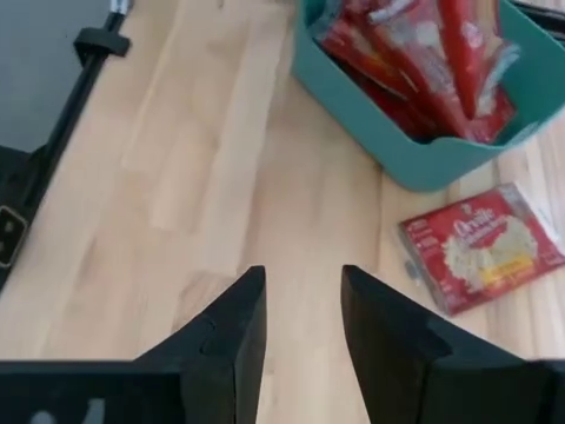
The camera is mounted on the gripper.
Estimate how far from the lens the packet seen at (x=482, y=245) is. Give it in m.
0.390 meters.
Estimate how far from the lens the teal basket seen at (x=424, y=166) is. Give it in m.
0.367 meters.
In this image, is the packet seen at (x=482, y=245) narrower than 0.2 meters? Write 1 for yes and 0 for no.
1
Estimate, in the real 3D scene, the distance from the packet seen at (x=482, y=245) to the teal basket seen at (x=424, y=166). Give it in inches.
4.2 inches.
